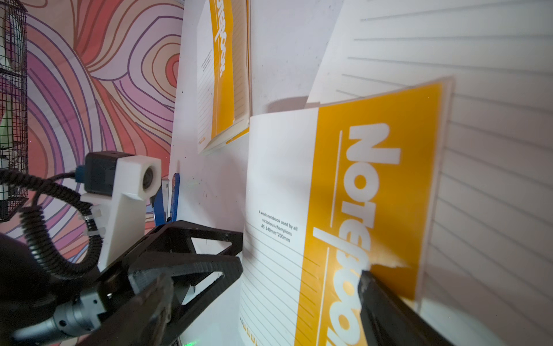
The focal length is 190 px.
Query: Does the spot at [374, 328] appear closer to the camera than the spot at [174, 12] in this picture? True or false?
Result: true
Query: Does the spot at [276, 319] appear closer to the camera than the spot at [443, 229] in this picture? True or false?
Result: false
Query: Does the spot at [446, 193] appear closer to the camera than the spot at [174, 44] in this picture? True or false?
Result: true
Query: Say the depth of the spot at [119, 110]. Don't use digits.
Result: fifty-one centimetres
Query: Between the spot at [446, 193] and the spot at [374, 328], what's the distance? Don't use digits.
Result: six centimetres
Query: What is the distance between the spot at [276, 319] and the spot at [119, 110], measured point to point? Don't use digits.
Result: fifty-nine centimetres
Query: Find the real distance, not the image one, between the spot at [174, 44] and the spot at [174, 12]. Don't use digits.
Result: eight centimetres
